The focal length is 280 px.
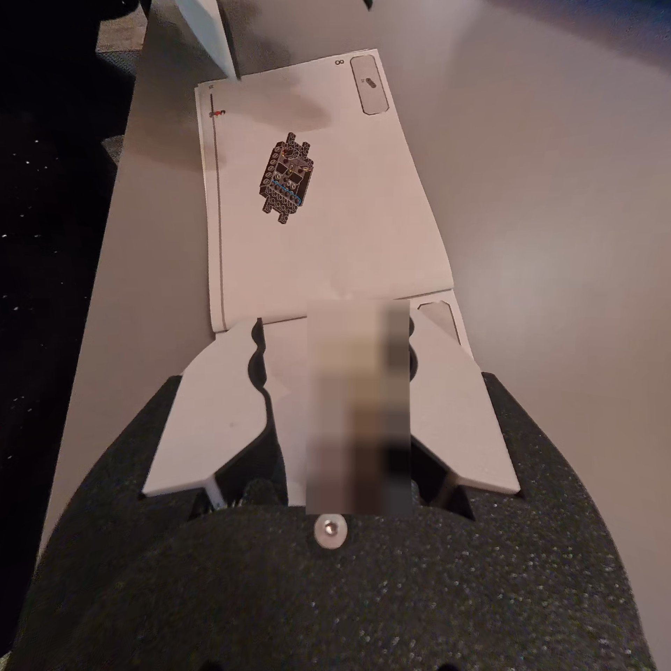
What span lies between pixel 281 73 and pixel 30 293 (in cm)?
21.4

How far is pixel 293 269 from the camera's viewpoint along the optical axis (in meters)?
0.159

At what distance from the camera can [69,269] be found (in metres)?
0.169

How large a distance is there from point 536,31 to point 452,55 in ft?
0.197

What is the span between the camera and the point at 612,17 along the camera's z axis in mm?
191

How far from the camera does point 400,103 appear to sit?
18.4cm

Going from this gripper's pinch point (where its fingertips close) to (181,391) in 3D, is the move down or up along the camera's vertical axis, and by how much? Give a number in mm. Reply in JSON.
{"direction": "down", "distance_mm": 26}

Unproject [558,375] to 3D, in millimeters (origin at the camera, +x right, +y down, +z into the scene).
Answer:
(108, 19, 136)

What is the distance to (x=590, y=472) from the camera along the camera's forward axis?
0.124 meters

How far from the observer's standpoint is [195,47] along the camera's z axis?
8.28 inches

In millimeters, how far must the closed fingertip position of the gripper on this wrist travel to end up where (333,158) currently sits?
106

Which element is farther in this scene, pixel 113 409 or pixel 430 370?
pixel 113 409

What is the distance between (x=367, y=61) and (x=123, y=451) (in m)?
0.263

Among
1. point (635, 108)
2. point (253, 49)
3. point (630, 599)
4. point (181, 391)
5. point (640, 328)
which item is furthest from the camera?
point (253, 49)

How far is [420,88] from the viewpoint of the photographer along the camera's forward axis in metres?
0.186

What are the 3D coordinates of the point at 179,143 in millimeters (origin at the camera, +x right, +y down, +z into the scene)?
(-104, -128, 188)

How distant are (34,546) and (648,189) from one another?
391 millimetres

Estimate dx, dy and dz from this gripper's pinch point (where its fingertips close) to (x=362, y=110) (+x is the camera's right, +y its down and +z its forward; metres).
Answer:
(0.019, -0.138, 0.041)

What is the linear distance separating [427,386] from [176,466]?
68mm

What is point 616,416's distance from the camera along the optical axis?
129 millimetres

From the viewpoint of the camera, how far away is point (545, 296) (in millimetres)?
146

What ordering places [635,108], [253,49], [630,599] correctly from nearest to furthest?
[630,599], [635,108], [253,49]

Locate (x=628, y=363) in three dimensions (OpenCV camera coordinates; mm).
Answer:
(140, 14, 135)

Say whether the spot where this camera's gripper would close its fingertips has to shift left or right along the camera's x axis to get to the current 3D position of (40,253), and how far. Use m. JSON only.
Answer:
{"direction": "left", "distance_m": 0.175}

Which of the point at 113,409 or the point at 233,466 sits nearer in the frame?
the point at 233,466

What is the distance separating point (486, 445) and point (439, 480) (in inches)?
0.60

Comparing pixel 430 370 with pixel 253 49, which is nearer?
pixel 430 370
